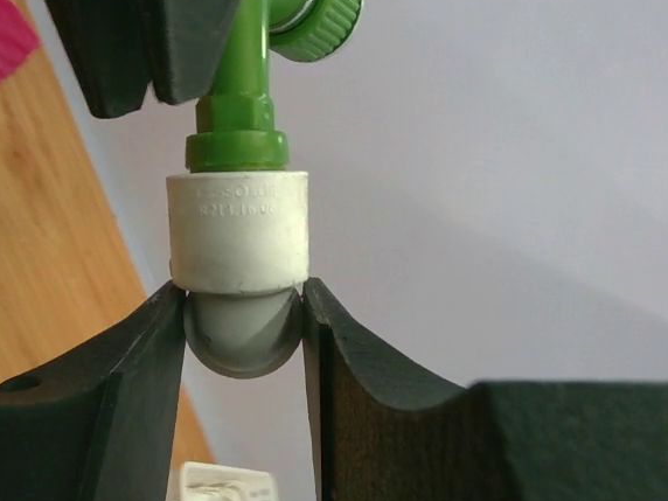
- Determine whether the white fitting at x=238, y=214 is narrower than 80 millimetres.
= yes
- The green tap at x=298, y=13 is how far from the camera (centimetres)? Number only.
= 14.9
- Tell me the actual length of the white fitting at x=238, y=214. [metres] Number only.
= 0.053
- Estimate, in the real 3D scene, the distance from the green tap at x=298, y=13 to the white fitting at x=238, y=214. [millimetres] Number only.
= 70
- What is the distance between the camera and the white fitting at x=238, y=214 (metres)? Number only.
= 0.118
